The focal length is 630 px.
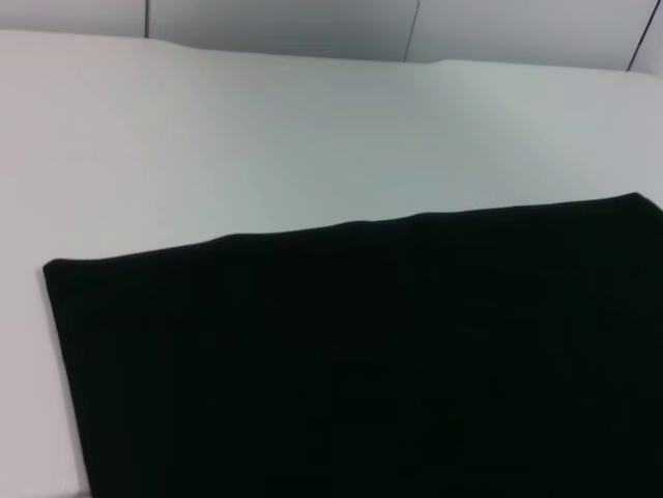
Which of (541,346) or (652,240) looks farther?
(652,240)

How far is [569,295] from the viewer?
1.491 ft

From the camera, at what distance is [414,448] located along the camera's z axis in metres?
0.318

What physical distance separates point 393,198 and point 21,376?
315 mm

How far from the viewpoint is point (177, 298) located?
0.379 metres

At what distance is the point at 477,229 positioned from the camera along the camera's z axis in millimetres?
506

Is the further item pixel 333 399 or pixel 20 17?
pixel 20 17

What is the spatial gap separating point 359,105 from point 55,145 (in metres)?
0.319

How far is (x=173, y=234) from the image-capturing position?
16.95 inches

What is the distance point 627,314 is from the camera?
0.447m

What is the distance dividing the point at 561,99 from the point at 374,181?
16.00 inches

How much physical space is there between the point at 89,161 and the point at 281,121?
7.62 inches

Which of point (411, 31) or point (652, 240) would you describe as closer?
point (652, 240)

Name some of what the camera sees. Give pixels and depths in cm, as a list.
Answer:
- shirt (364,364): 36.0 cm

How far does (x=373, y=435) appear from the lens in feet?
1.053

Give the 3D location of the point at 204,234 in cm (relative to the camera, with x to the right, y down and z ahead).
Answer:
(-8.3, -1.2, 43.7)

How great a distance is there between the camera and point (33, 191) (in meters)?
0.444

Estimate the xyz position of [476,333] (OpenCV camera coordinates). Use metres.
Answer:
(0.096, 0.051, 0.401)
